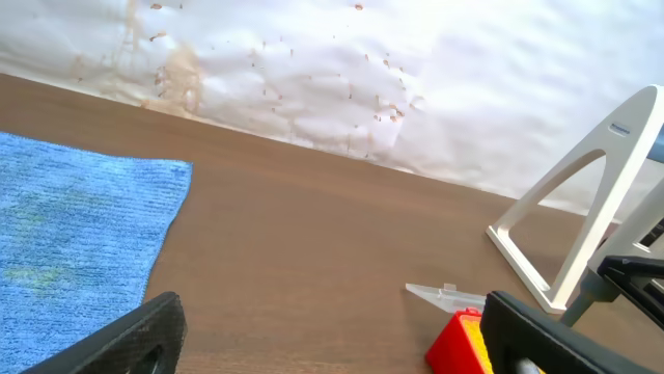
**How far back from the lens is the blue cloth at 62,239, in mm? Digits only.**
287

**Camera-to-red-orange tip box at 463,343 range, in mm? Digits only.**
263

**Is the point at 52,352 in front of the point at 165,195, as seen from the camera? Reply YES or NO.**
YES

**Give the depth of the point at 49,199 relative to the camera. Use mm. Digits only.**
319

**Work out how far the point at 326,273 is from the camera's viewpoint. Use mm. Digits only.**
359

